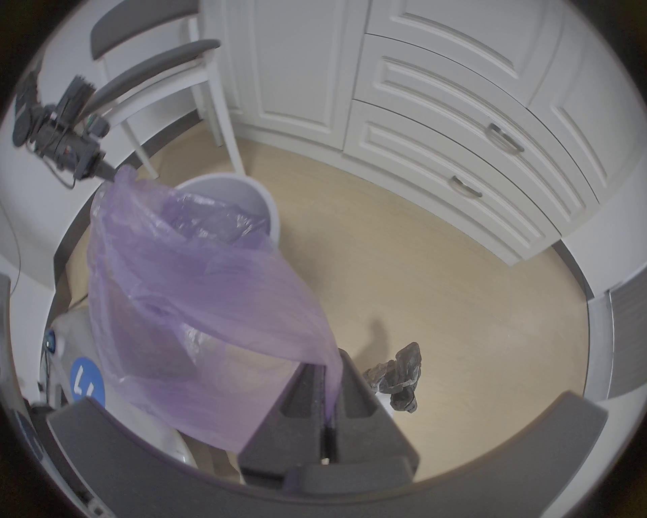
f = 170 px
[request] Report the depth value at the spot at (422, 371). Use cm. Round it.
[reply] 34 cm
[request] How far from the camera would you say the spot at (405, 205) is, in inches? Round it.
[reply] 22 in
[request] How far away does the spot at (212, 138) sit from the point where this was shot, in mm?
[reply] 679 mm
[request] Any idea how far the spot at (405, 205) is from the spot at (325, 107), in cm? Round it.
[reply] 41 cm
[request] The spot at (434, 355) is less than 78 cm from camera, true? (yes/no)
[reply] yes
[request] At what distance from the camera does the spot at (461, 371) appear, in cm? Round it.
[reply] 34 cm
